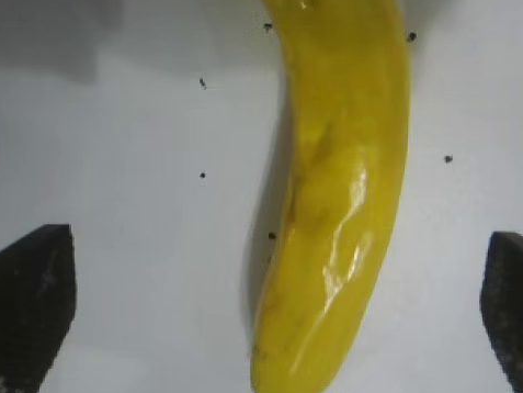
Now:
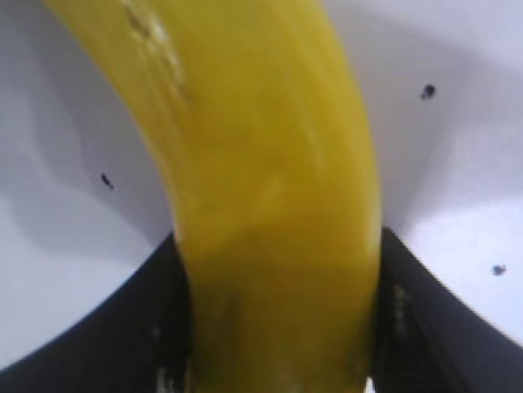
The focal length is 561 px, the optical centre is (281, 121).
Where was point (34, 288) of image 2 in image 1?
[137, 157]
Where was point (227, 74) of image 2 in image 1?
[294, 5]
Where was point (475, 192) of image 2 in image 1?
[437, 107]
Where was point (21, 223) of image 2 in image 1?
[135, 109]
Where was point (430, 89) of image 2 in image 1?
[413, 36]
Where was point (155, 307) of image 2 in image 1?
on the gripper
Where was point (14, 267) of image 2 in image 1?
[125, 141]
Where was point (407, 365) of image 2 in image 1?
on the gripper
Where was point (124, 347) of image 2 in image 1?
on the gripper
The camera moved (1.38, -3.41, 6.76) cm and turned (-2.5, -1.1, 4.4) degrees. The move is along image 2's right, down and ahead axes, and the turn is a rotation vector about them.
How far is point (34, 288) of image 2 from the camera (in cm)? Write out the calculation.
Match in image 1: (137, 157)
Lens distortion: small
Corrected for the turn = (137, 157) rotated by (2.5, 1.1, -4.4) degrees = (151, 143)
Disparity in y = 143 − 288 = -145 px
Pixels from centre = 143 − 121 = 22 px
Depth = (focal length × move down − pixels from centre × move ahead) ÷ disparity = (561 × (-3.41) − 22 × 6.76) ÷ (-145) = (-1913.01 − 148.72) ÷ (-145) = -2061.73 ÷ (-145) = 14.2 cm
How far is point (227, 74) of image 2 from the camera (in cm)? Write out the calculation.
Match in image 1: (294, 5)
Lens distortion: small
Corrected for the turn = (294, 5) rotated by (2.5, 1.1, -4.4) degrees = (295, -22)
Disparity in y = -22 − 74 = -96 px
Pixels from centre = -22 − 121 = -143 px
Depth = (focal length × move down − pixels from centre × move ahead) ÷ disparity = (561 × (-3.41) − (-143) × 6.76) ÷ (-96) = (-1913.01 − (-966.68)) ÷ (-96) = -946.33 ÷ (-96) = 9.9 cm
